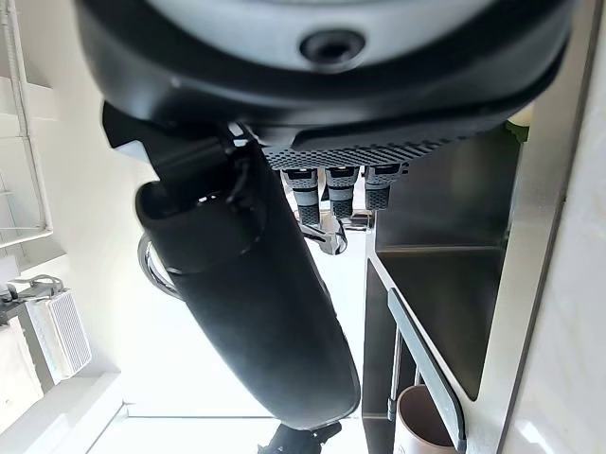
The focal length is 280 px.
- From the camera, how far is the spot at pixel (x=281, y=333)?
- 7.3 cm.
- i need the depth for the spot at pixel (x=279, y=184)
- 7.0 cm.
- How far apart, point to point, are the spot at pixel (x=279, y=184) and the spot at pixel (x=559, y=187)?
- 10.6 cm.
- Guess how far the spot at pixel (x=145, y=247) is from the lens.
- 52.2 cm.
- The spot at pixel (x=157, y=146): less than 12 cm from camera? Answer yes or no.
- Yes.
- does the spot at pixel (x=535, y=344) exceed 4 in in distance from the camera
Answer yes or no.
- Yes.
